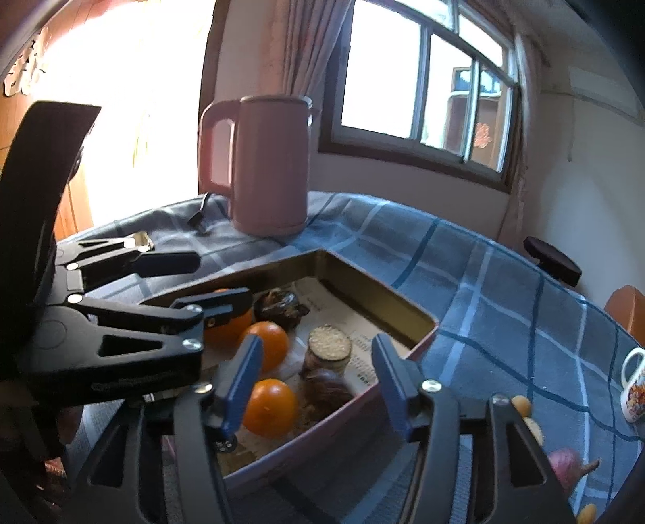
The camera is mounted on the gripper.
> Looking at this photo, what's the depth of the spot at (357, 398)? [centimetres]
11.6
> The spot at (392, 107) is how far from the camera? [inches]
44.0
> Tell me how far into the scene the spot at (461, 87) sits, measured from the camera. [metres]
1.127
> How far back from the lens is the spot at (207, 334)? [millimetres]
183
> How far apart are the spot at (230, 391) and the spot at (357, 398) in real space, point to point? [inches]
2.8
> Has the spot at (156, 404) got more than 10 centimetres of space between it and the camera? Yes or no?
No
